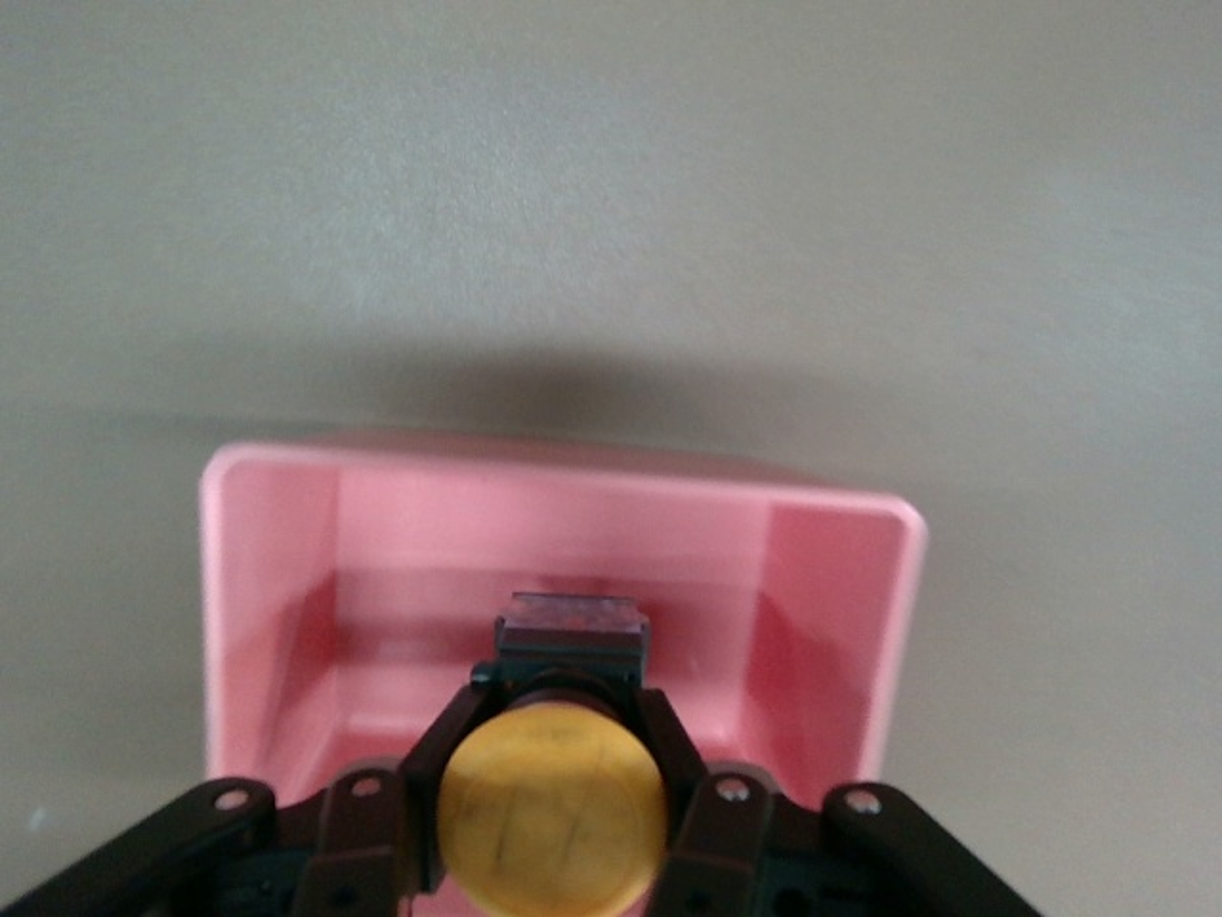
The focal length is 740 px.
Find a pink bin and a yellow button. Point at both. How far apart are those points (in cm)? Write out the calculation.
Pink bin: pixel (367, 558), depth ≈ 21.4 cm
Yellow button: pixel (554, 797), depth ≈ 11.5 cm
Offset in the image plane ≈ 6.7 cm
Depth offset = 21.4 - 11.5 = 9.9 cm
Distance = √(offset in the image plane² + depth offset²) = √(6.7² + 9.9²) = 12.0 cm
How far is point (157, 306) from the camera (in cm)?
19.5
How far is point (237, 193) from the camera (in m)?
0.193
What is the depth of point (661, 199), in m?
0.206
